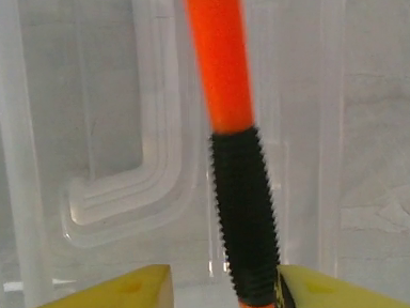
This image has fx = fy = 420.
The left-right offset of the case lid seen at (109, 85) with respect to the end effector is 2 in to the left.
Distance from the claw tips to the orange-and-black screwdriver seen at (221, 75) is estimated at 2 in.
